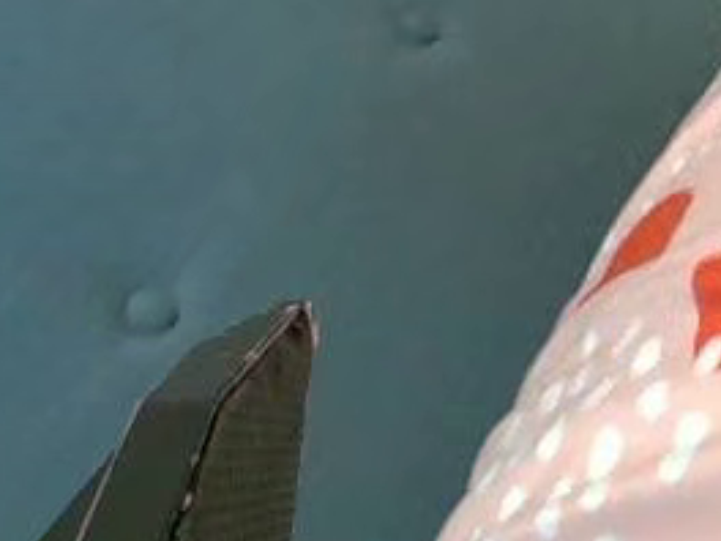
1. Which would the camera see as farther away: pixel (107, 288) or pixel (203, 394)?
pixel (107, 288)
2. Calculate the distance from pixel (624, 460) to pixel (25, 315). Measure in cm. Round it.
29 centimeters
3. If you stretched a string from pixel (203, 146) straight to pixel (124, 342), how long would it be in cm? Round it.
10 centimeters
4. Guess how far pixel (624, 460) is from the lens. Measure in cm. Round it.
26 centimeters
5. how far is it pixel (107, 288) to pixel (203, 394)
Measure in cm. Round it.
41 centimeters
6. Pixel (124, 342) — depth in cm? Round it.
49 centimeters
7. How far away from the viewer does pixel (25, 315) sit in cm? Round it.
48 centimeters
